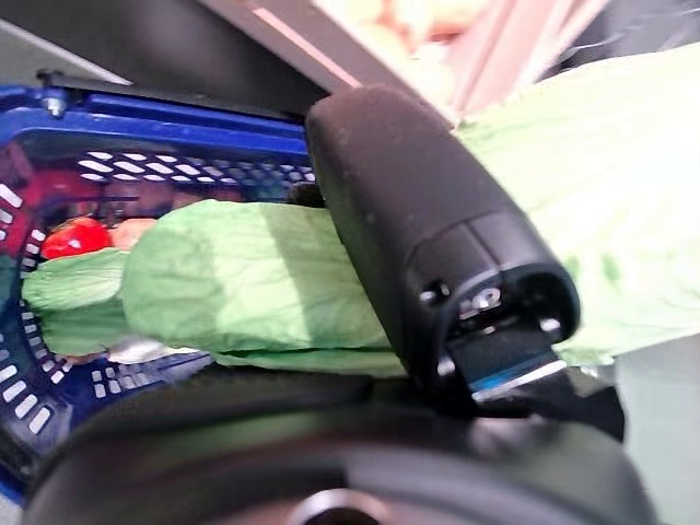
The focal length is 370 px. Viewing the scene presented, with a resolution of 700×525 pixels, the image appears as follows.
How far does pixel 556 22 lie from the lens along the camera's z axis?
0.874 feet

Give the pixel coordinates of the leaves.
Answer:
[235,287]
